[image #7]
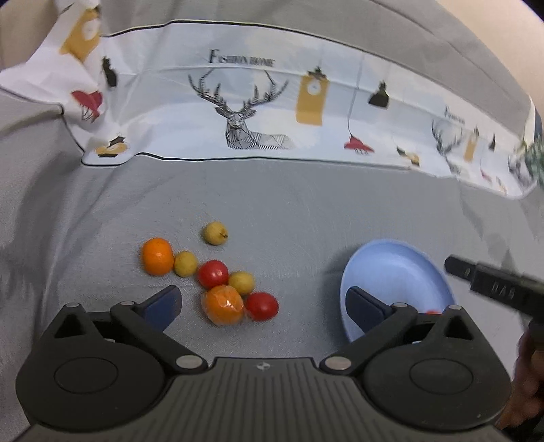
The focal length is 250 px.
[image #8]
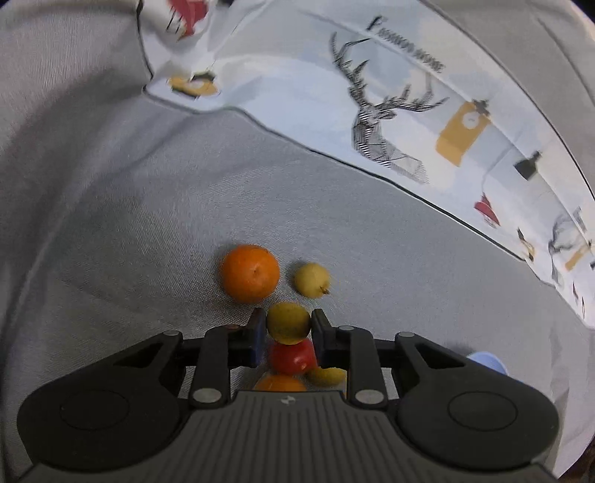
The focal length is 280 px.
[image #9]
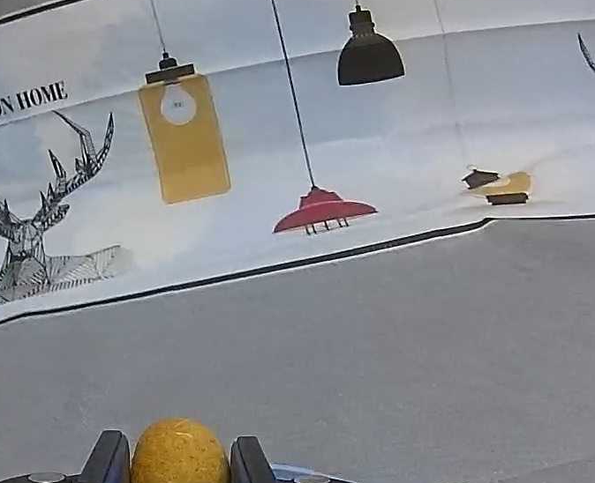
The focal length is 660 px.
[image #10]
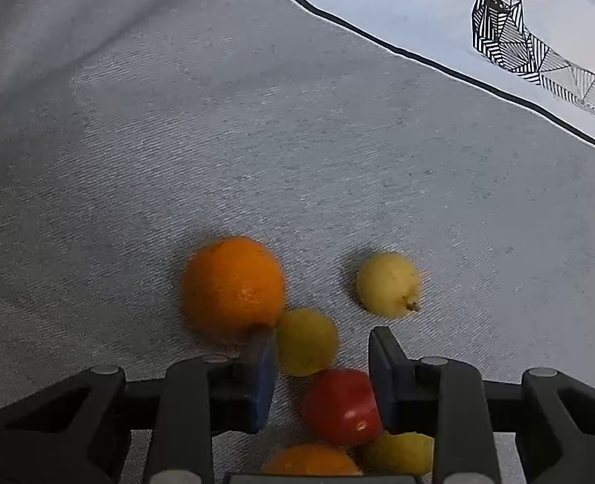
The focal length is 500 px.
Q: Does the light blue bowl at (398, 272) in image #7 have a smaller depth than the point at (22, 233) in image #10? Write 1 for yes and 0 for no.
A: 0
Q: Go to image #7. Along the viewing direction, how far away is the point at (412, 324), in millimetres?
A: Approx. 75 mm
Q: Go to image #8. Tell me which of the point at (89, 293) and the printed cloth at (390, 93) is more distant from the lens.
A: The printed cloth at (390, 93)
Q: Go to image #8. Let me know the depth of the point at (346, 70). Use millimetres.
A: Approx. 324 mm
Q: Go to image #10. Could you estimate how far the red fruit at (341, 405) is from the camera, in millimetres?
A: Approx. 167 mm
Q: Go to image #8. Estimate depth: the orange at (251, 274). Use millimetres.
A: Approx. 176 mm
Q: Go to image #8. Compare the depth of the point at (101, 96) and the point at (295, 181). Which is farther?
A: The point at (295, 181)
